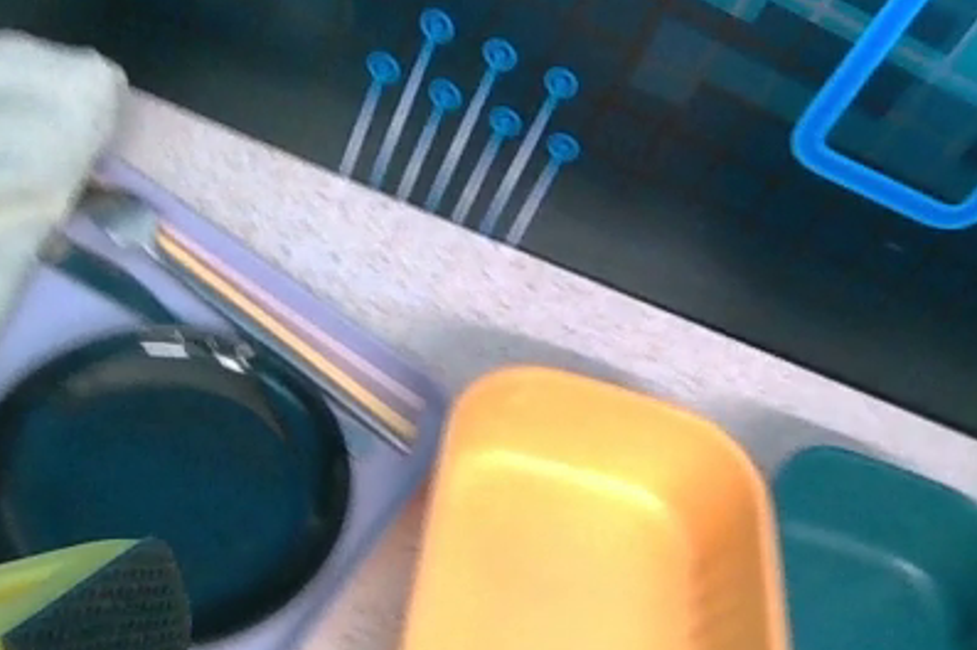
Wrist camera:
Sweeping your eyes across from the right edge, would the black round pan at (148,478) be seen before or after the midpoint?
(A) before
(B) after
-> B
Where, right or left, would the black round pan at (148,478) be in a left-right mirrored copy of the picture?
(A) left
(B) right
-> B
